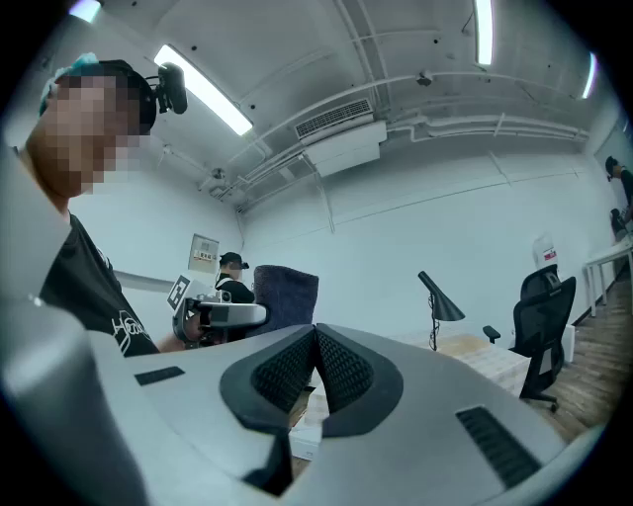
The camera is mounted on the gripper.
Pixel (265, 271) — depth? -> about 183 mm
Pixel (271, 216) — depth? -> about 2525 mm
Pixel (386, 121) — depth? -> about 1283 mm
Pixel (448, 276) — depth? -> about 1222 mm
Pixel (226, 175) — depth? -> about 2080 mm
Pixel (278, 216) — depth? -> about 2444 mm
